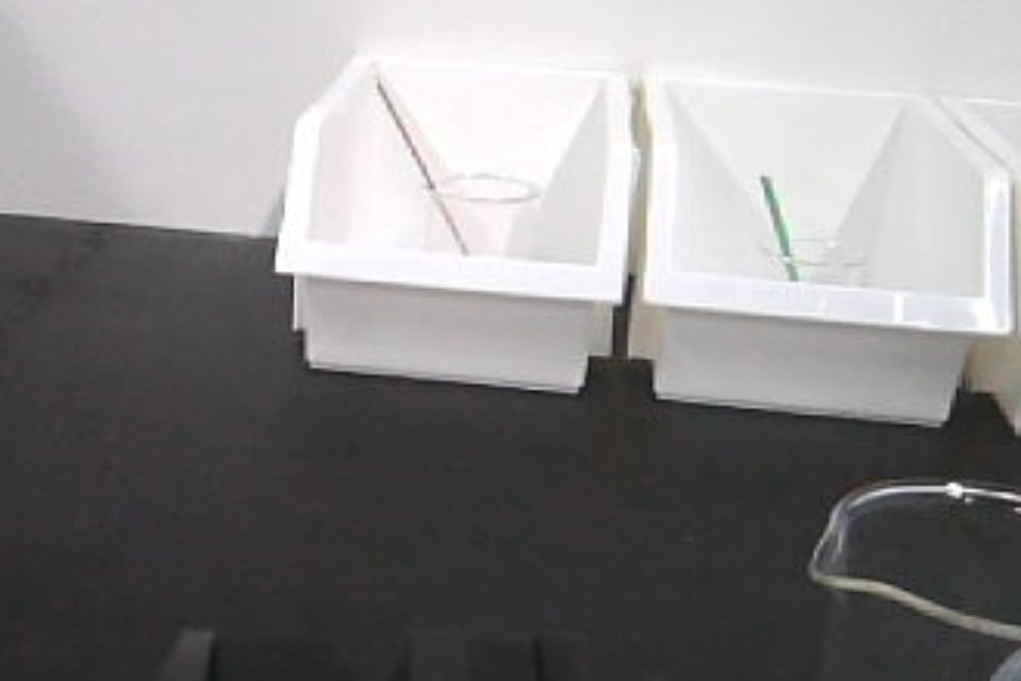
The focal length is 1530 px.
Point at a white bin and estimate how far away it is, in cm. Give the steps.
Position in the image: (740, 326)
Opposite edges: (649, 240), (1007, 265)
Size in the image = sqrt((1007 - 649)^2 + (265 - 240)^2) = 359 px
Real size: about 15.1 cm
Distance = focal length * real size / size in the image = 1530 * 15.1 / 359 = 64.4 cm
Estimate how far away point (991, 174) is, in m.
0.677
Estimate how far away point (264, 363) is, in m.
0.718
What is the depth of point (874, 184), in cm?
84.1
